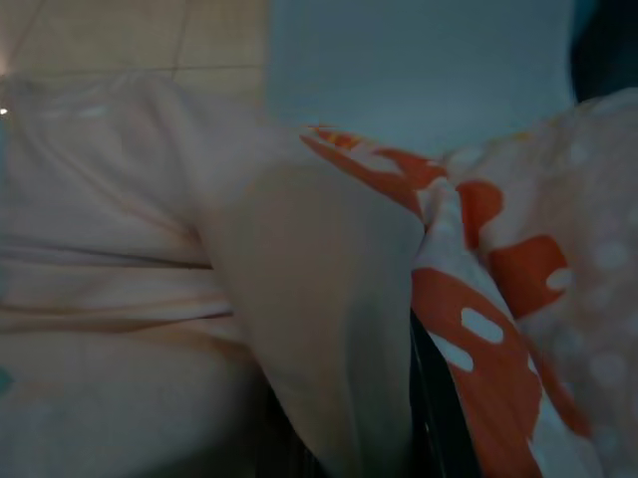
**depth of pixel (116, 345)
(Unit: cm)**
8.3

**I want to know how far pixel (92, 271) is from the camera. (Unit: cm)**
10.4

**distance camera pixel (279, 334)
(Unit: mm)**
63

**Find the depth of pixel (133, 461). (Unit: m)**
0.071

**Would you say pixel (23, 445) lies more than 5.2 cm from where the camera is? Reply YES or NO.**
YES

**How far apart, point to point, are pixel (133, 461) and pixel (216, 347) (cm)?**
2.4

